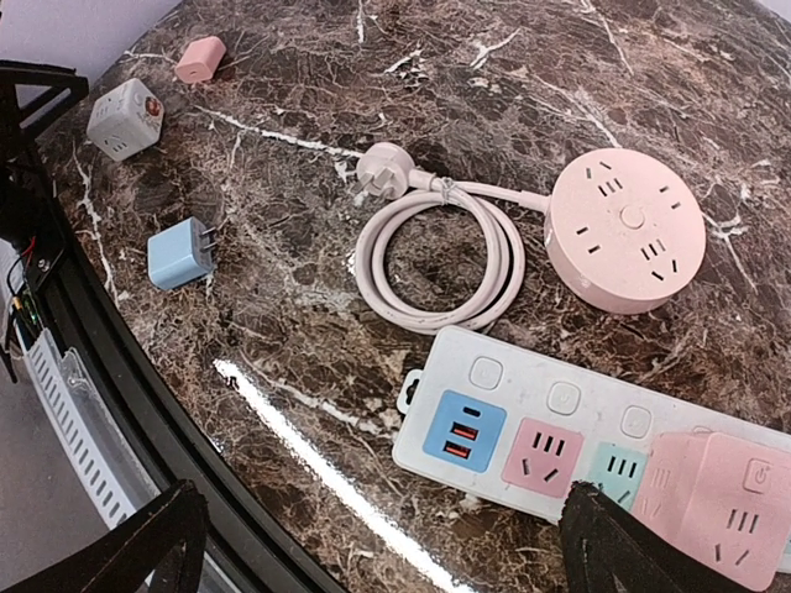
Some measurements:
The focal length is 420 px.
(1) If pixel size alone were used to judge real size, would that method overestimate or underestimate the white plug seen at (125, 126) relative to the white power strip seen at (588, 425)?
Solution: Underestimate.
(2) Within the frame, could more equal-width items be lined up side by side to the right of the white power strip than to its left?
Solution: No.
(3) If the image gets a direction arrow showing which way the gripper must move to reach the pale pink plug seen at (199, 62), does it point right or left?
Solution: Left.
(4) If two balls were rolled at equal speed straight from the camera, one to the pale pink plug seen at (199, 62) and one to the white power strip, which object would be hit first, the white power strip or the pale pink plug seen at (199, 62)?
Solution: The white power strip.
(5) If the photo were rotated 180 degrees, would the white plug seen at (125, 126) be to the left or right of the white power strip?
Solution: Right.
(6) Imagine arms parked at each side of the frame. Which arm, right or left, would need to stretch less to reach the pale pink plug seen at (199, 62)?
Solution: Left.
